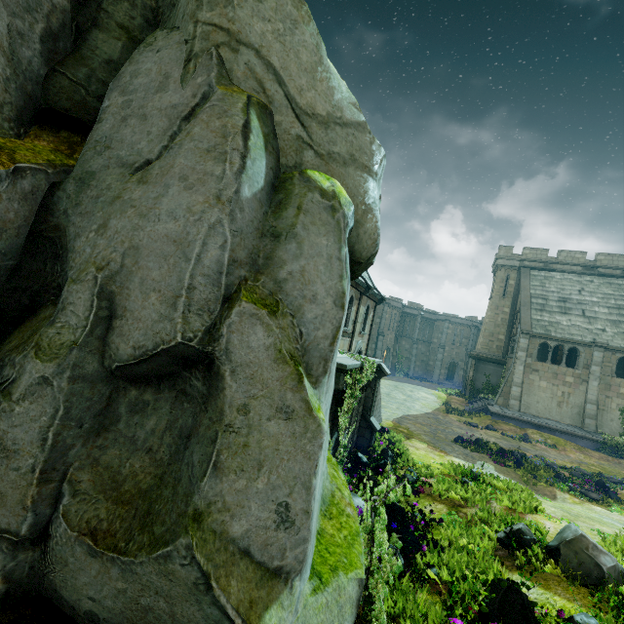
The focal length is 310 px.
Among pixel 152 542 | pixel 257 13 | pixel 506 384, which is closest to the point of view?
pixel 152 542

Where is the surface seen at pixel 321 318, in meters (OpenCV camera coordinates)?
(0.11, 0.07, 3.58)

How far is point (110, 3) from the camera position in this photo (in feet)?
15.9

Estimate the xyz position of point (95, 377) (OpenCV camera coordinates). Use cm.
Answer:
(-215, 65, 309)

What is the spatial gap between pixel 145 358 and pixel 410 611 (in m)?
5.41

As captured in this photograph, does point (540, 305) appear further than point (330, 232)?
Yes

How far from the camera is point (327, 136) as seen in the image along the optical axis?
179 inches

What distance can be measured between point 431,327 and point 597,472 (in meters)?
32.1

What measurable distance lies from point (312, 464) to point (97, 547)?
202 cm

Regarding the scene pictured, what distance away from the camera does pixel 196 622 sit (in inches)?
102

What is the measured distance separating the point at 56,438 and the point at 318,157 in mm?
4444

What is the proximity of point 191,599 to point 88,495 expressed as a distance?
4.41ft

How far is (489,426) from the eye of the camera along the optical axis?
21.8 meters

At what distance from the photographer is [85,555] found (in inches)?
110

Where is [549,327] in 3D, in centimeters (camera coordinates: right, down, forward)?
(2013, 128, 2645)

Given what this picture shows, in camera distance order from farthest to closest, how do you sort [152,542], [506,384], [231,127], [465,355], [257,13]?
[465,355] > [506,384] > [257,13] > [231,127] > [152,542]

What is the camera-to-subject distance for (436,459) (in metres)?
13.8

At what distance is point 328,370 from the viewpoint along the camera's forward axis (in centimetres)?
366

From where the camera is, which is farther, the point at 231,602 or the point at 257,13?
the point at 257,13

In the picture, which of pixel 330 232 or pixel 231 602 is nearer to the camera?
pixel 231 602

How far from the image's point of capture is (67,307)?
314 centimetres

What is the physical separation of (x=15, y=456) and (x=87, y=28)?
19.7 feet

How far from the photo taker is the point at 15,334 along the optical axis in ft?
11.6
